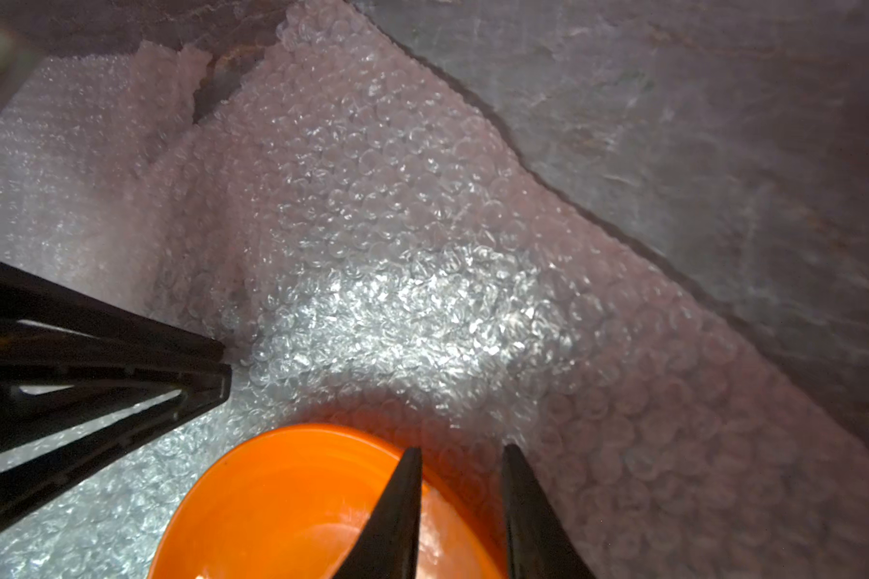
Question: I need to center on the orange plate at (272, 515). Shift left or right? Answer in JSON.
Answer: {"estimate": "left"}

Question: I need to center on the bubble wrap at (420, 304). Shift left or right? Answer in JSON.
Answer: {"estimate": "left"}

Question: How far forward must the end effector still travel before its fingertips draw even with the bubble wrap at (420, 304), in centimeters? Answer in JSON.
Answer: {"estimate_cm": 4.7}

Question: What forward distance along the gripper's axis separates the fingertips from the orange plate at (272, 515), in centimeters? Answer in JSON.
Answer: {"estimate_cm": 1.0}

